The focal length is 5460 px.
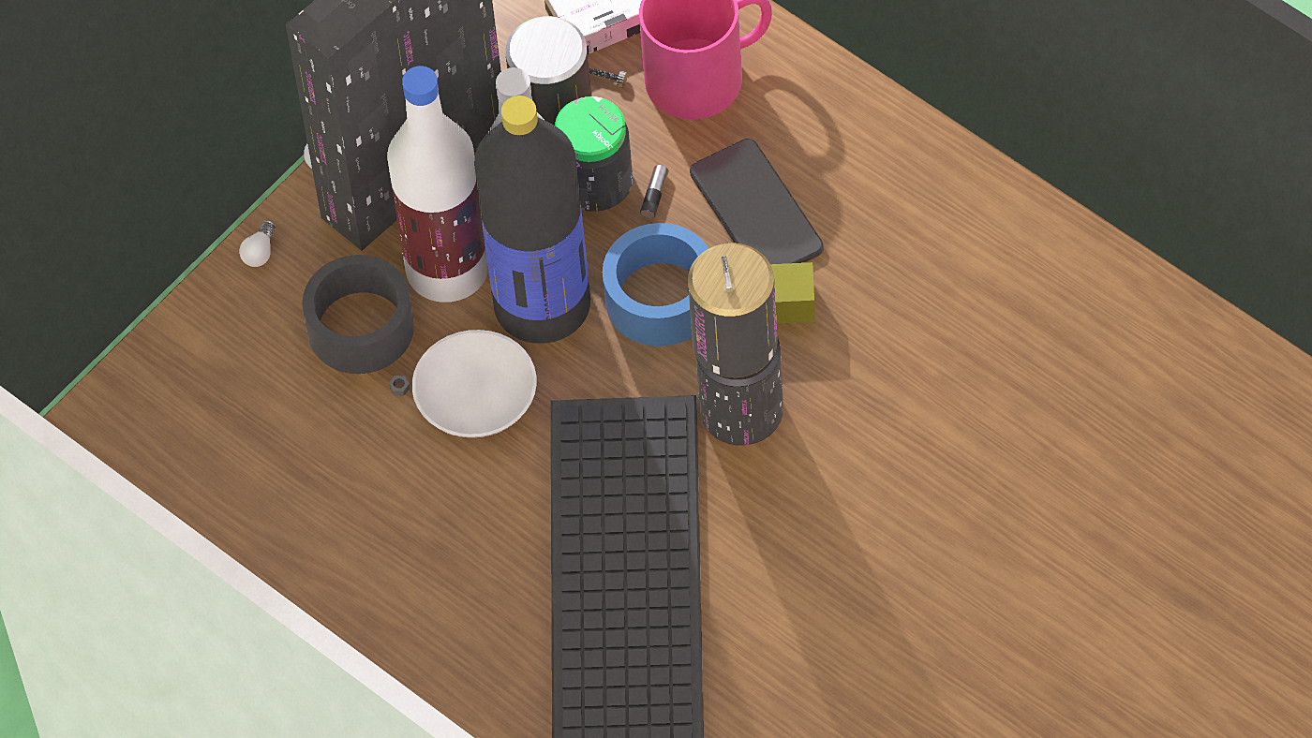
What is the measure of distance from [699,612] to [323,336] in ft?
1.406

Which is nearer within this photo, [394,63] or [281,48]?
[394,63]

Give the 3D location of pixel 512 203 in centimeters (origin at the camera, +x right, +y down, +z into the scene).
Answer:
(-12.4, -14.3, 470.4)

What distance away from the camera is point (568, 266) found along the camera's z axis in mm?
4811

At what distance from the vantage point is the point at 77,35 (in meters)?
5.219

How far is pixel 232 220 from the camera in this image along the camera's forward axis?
569.6 cm

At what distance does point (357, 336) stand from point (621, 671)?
1.322ft

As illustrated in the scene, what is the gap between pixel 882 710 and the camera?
4693mm

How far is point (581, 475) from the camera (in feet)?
15.784

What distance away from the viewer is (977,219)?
16.229 ft

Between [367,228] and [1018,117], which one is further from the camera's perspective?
[1018,117]

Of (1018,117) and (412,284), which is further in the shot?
(1018,117)

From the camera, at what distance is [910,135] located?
4.997 meters

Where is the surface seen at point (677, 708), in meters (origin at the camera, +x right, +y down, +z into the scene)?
(0.018, 0.292, 4.684)

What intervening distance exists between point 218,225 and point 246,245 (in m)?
0.746

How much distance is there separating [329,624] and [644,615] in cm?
27.7

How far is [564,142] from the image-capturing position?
15.464 feet

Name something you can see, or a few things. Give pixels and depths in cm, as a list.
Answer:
- bulb [258,245]: 493.5 cm
- box [369,96]: 479.1 cm
